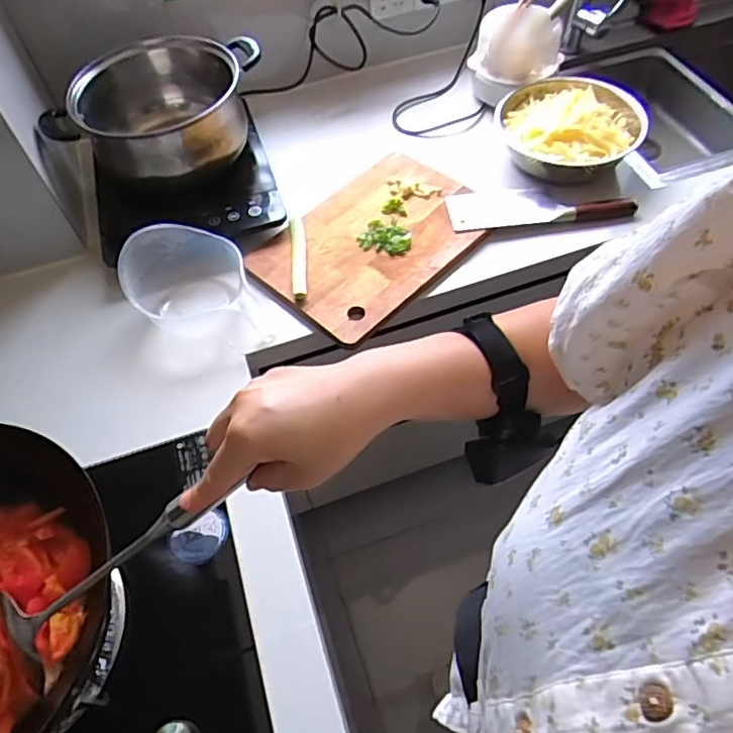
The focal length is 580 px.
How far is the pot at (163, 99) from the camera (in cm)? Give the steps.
Edges: (37, 121), (248, 121)
Actual span across the line of sight ~ 33.3 cm
Span in pixels = 248 - 37 = 211 px
Depth = focal length * actual span / span in pixels = 580 * 33.3 / 211 = 91.5 cm
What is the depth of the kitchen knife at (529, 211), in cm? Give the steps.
Edges: (447, 213), (633, 200)
Actual span across the line of sight ~ 29.0 cm
Span in pixels = sqrt((633 - 447)**2 + (213 - 200)**2) = 186 px
Depth = focal length * actual span / span in pixels = 580 * 29.0 / 186 = 90.4 cm
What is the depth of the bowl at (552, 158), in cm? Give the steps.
Edges: (494, 118), (648, 118)
Actual span across the line of sight ~ 25.4 cm
Span in pixels = 648 - 494 = 154 px
Depth = focal length * actual span / span in pixels = 580 * 25.4 / 154 = 95.7 cm
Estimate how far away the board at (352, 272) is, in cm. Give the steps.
Edges: (290, 311), (458, 181)
Actual span across the line of sight ~ 32.5 cm
Span in pixels = sqrt((458 - 290)**2 + (311 - 181)**2) = 212 px
Depth = focal length * actual span / span in pixels = 580 * 32.5 / 212 = 88.9 cm
